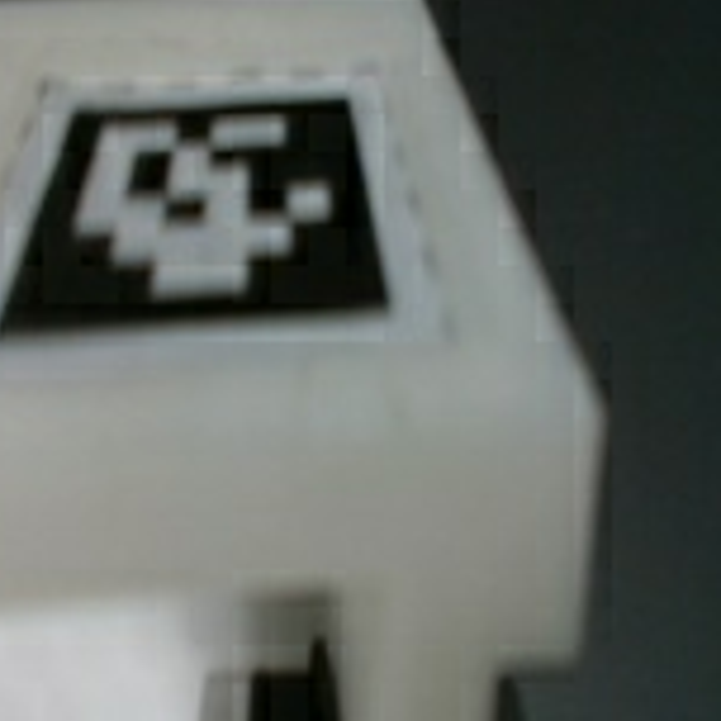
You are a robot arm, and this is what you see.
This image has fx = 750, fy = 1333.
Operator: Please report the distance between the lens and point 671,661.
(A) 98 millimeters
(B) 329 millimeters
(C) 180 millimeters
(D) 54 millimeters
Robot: C
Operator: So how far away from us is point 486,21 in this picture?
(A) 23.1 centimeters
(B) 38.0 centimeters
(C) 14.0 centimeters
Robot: C
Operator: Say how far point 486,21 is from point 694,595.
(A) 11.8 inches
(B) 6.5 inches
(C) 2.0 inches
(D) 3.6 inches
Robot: D
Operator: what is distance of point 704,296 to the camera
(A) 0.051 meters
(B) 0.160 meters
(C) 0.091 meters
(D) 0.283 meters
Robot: B
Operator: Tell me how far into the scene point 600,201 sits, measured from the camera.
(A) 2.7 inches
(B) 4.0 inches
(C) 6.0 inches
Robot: C
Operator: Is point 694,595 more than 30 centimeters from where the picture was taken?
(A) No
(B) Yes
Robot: A
